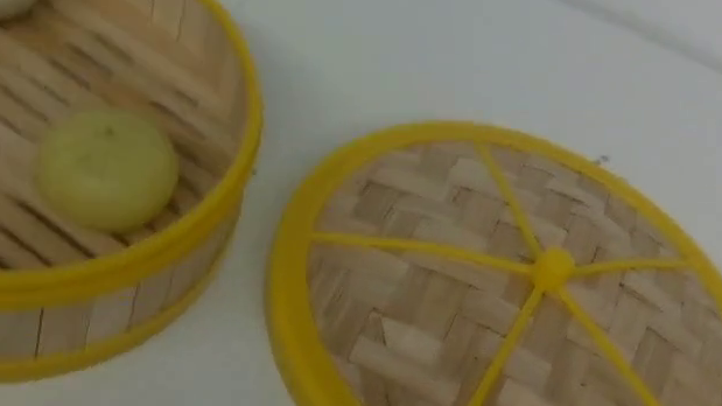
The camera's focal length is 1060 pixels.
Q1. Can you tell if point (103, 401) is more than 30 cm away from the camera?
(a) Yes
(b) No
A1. a

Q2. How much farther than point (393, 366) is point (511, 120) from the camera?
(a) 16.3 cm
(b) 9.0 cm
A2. a

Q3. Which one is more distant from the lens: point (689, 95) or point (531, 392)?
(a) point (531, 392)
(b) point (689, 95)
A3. b

